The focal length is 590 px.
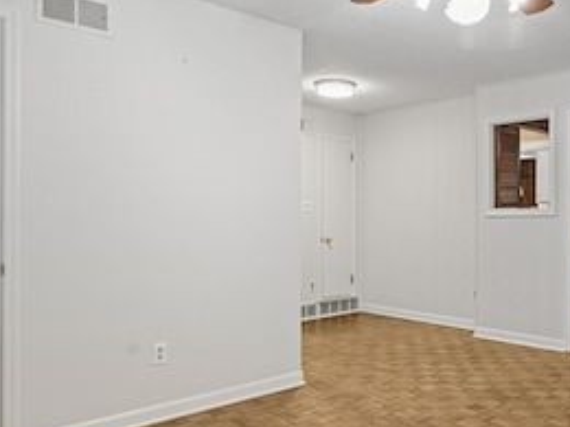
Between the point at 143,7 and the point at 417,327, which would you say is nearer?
the point at 143,7

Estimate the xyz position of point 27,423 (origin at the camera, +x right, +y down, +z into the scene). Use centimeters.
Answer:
(-123, 106, 335)

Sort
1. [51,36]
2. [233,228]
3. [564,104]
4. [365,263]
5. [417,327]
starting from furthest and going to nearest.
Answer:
[365,263], [417,327], [564,104], [233,228], [51,36]

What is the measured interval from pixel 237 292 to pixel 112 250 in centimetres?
84

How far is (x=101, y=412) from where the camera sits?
3.57 metres

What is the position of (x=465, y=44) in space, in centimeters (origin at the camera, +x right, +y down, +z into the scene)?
(141, -130, 434)

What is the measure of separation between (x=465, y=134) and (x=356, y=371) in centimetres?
298

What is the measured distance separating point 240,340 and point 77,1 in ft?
7.24

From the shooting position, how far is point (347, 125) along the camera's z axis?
291 inches

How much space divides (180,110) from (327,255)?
3676 millimetres

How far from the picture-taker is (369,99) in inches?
259

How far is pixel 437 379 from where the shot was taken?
4.19 metres

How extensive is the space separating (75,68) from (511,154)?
158 inches

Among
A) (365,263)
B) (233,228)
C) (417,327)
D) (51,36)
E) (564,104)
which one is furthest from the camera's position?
(365,263)

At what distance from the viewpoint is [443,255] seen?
21.0 feet

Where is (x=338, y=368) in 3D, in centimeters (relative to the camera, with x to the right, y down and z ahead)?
(47, 123, 469)

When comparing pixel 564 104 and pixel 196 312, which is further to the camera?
pixel 564 104

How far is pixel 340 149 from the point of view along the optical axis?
7.33 metres

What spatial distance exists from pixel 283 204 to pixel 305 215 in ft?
8.77

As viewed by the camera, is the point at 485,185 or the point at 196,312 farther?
the point at 485,185

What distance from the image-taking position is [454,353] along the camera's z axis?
196 inches

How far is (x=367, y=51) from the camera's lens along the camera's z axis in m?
4.71

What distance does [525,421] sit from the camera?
3.20 m
